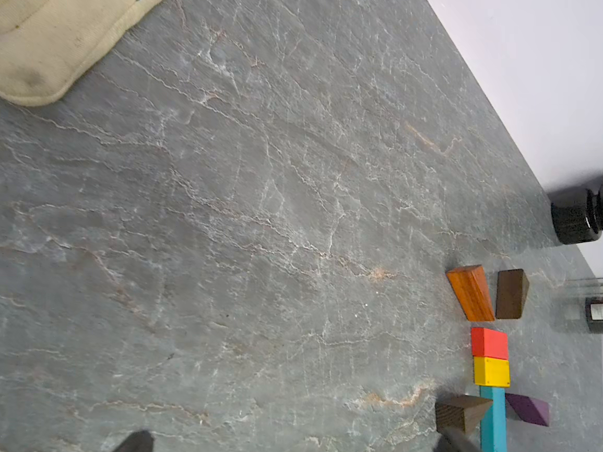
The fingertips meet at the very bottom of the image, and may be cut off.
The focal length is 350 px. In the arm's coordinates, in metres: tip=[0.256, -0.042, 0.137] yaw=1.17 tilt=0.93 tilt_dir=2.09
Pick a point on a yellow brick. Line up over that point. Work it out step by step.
Yellow brick: at (491, 369)
Going straight down, the gripper lands at: (144, 392)
Offset right in the image ≈ 0.369 m
Offset up in the image ≈ -0.007 m (as if seen from straight overhead; perspective puts the point's pixel above the landing spot)
Image right, in the arm's axes = (cos(yaw), sin(yaw)) = (cos(1.17), sin(1.17)) = (0.390, 0.921)
Image up, in the arm's axes = (-sin(yaw), cos(yaw)) = (-0.921, 0.390)
Move = offset right × image right + offset up × image up = 0.369 × (0.390, 0.921) + (-0.007) × (-0.921, 0.390) = (0.150, 0.337) m
New position = tip + move = (0.256, -0.042) + (0.150, 0.337) = (0.406, 0.295) m
Length of the move = √(0.150² + 0.337²) = 0.369 m
Already lined up (within 0.02 m)? 0.369 ≥ 0.02, so no
